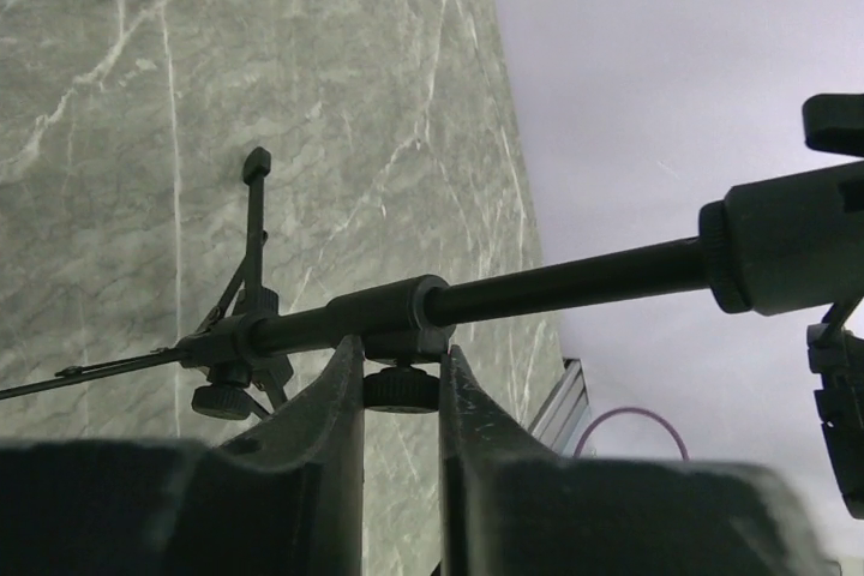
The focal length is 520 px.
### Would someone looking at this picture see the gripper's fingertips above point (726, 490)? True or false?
True.

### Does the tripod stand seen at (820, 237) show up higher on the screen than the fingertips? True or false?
True.

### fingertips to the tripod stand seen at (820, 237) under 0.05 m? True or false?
False.

